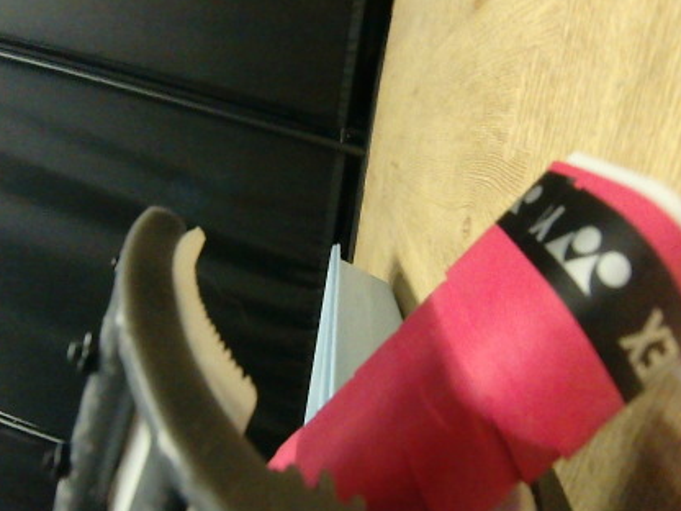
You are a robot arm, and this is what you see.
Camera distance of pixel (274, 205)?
That's 800 mm.
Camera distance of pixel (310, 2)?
That's 712 mm.
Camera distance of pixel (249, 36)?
That's 726 mm.
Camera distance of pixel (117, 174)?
That's 786 mm.
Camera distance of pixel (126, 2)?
That's 715 mm.
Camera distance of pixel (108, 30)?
That's 725 mm.
